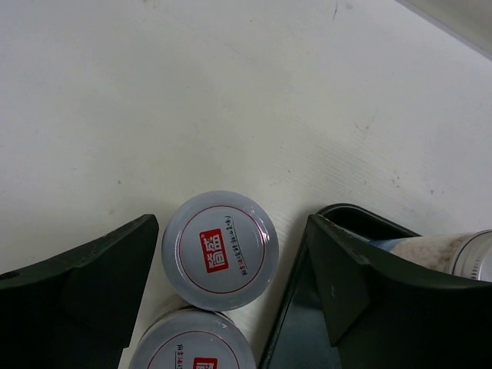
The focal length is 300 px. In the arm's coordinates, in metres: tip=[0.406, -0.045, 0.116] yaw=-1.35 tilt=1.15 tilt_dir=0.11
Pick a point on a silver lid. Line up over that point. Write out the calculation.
Silver lid: pixel (219, 240)
Spot straight below the gripper: (228, 224)
Error right in the image ≈ -0.004 m
Error up in the image ≈ -0.008 m
Image right, in the arm's axes = (cos(yaw), sin(yaw)) = (cos(-1.35), sin(-1.35)) = (0.219, -0.976)
Image up, in the arm's axes = (-sin(yaw), cos(yaw)) = (0.976, 0.219)
Move = error right × image right + error up × image up = -0.004 × (0.219, -0.976) + (-0.008) × (0.976, 0.219) = (-0.009, 0.002) m
New position = tip + move = (0.406, -0.045) + (-0.009, 0.002) = (0.397, -0.043) m
Distance to move = √((-0.009)² + 0.002²) = 0.009 m
Lined up before moving (within 0.02 m)? 0.009 < 0.02, so yes
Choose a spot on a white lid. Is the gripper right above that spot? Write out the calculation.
White lid: pixel (195, 338)
Spot straight below the gripper: (228, 224)
Error right in the image ≈ -0.015 m
Error up in the image ≈ -0.055 m
Image right, in the arm's axes = (cos(yaw), sin(yaw)) = (cos(-1.35), sin(-1.35)) = (0.219, -0.976)
Image up, in the arm's axes = (-sin(yaw), cos(yaw)) = (0.976, 0.219)
Move = error right × image right + error up × image up = -0.015 × (0.219, -0.976) + (-0.055) × (0.976, 0.219) = (-0.057, 0.003) m
New position = tip + move = (0.406, -0.045) + (-0.057, 0.003) = (0.349, -0.042) m
Distance to move = √((-0.057)² + 0.003²) = 0.057 m
Lined up (within 0.02 m)? 0.057 ≥ 0.02, so no
